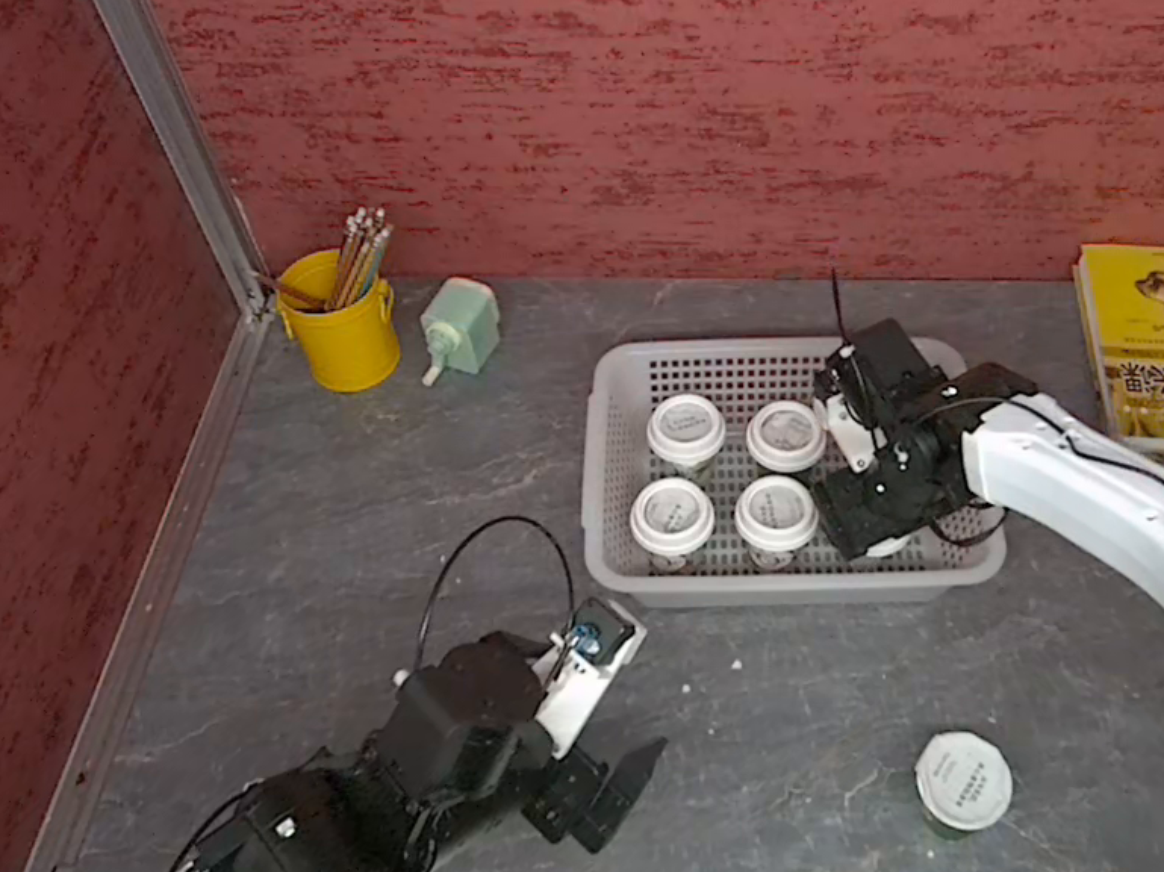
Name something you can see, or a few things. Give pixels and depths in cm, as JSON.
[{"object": "yellow pencil cup", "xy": [351, 347], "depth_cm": 110.5}, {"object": "pencils bunch", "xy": [364, 241], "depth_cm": 104.2}]
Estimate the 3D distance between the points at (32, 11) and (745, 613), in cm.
77.1
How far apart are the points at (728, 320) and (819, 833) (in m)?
0.553
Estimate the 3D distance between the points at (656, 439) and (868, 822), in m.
0.369
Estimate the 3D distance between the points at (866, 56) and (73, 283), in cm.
73.4
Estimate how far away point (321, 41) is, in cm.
102.8
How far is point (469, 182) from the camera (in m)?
1.160
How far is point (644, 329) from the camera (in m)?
1.194
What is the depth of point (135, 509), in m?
1.041
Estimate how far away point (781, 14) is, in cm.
100.4
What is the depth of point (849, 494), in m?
0.864
